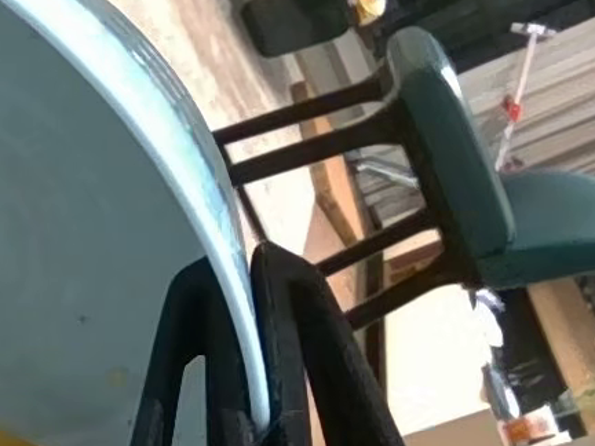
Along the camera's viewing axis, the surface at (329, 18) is eleven feet out.
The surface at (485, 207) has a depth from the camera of four feet.
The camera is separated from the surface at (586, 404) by ten feet.
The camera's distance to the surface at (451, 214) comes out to four feet.
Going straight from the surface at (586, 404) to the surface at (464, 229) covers six feet.
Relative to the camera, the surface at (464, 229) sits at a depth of five feet.
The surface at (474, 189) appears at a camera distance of four feet.
